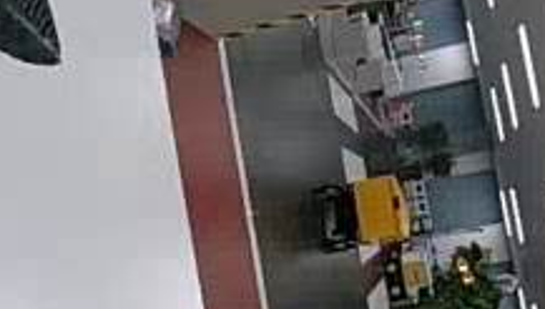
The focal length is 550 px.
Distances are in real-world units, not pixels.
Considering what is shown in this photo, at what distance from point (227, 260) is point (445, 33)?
1196.7 centimetres

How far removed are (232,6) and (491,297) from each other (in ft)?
25.53

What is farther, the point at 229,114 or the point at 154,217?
the point at 229,114

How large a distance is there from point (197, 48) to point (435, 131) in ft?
38.66

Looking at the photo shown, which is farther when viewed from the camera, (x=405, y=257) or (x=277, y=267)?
(x=405, y=257)

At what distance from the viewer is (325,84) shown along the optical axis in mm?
6779

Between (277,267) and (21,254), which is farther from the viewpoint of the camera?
(277,267)

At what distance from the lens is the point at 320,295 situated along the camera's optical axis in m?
4.50

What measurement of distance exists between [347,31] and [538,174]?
4544mm

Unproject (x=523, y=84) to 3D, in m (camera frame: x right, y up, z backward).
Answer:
(4.261, 1.183, -9.298)

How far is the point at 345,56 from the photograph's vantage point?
7.11 metres

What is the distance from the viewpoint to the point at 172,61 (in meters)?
2.59

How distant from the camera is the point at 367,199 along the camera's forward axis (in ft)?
15.70

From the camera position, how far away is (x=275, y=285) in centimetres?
338.7

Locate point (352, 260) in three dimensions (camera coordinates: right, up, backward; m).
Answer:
(0.950, -1.253, -6.374)

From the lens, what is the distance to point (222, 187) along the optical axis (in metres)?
2.88

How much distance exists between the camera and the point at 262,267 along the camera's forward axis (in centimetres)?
324.4

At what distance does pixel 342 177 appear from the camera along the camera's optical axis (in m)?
6.73

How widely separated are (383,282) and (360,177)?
5.606 ft

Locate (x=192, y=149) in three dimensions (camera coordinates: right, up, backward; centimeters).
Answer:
(-38.3, 2.0, -262.0)

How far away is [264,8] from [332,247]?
2.87 m

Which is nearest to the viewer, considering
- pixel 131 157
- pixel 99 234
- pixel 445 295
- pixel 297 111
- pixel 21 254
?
pixel 21 254

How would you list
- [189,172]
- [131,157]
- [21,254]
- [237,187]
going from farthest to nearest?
[237,187] → [189,172] → [131,157] → [21,254]
